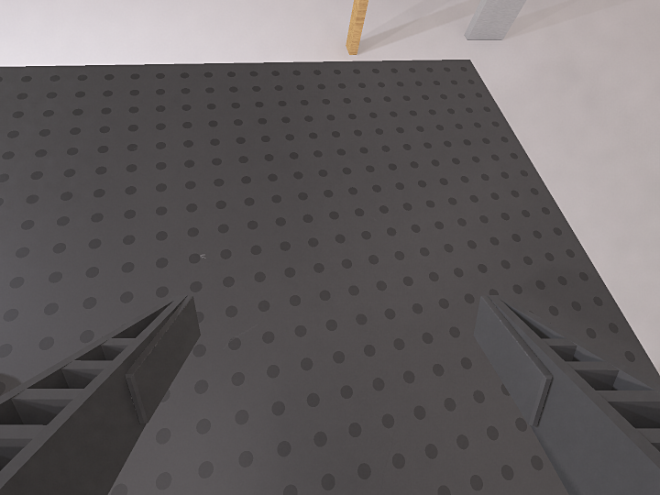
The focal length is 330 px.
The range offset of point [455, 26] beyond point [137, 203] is 171.8 cm.
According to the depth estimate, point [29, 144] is 21.8 cm from the camera.
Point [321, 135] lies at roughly 25.7 cm from the camera.
